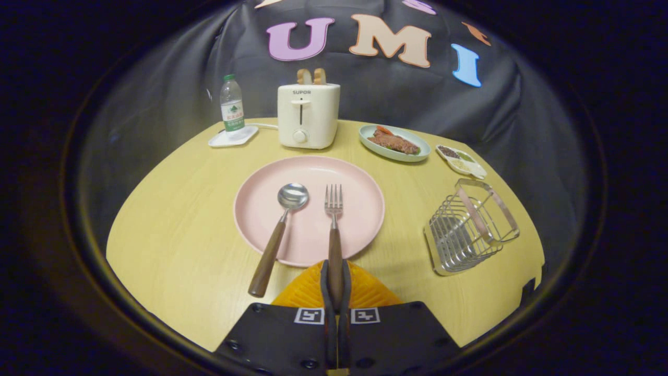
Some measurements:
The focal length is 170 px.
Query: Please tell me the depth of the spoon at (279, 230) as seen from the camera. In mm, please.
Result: 173 mm
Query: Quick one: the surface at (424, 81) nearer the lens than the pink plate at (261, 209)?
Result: No
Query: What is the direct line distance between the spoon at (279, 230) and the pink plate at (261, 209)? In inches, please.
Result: 3 in
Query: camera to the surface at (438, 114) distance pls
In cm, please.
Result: 57 cm
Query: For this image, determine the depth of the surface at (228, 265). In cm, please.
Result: 16 cm
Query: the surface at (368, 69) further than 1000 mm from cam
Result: No
